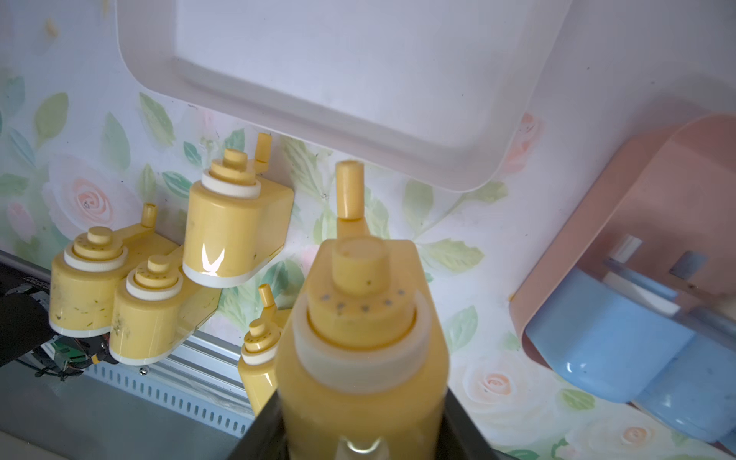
- For this image, determine the depth of the surface at x=564, y=278.
- 18.7 centimetres
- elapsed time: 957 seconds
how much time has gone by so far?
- 957 seconds have gone by.
- Distance of the surface at x=108, y=297 from the lens?
- 20.2 centimetres
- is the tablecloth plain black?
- no, it's pale with flowers and leaves
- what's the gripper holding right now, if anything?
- it looks like it's holding a yellow plastic piece with a white ring and a round knob on top.
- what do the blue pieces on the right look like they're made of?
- smooth, shiny plastic
- What is the distance between the camera and the spot seen at x=349, y=191?
- 11.2 centimetres
